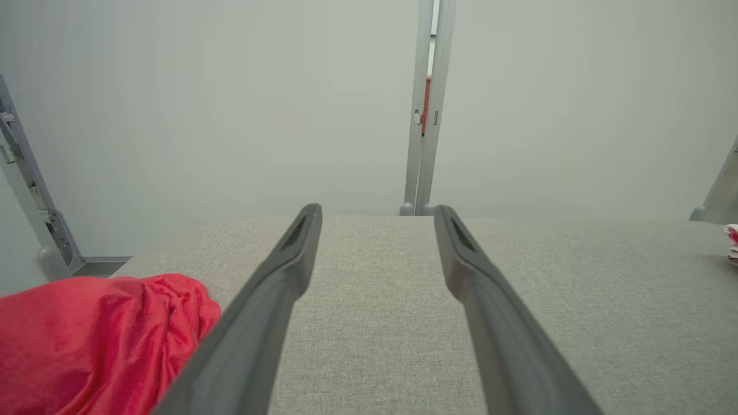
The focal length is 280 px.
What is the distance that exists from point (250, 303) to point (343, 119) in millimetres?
693

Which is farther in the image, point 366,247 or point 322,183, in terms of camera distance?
point 322,183

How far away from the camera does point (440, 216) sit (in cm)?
10.1

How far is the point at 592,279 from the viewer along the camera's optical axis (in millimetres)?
331

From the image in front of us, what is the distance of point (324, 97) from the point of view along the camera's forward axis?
0.69m

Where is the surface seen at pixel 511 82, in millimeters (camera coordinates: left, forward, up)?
(-356, 698, 289)

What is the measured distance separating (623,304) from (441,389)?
0.23 metres

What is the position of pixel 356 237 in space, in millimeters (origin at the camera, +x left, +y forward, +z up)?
(19, 413, -57)

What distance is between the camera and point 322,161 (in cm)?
75.9

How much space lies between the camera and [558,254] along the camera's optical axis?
380 millimetres

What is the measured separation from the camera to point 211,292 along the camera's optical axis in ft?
1.01

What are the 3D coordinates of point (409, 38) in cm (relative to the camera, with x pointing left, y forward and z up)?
(-9.5, 65.2, 37.2)

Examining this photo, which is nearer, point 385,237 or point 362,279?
point 362,279

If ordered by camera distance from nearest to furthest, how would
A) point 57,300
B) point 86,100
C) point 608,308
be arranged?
point 57,300 → point 608,308 → point 86,100

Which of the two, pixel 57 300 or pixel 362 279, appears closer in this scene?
pixel 57 300

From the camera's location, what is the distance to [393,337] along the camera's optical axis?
0.845 ft

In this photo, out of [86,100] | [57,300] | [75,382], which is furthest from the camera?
[86,100]

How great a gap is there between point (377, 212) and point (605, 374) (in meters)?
0.64

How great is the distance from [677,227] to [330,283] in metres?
0.61

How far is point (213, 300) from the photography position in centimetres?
29.9

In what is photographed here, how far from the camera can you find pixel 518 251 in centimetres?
38.5

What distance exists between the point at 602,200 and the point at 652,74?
0.36 m

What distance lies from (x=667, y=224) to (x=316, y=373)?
649 mm
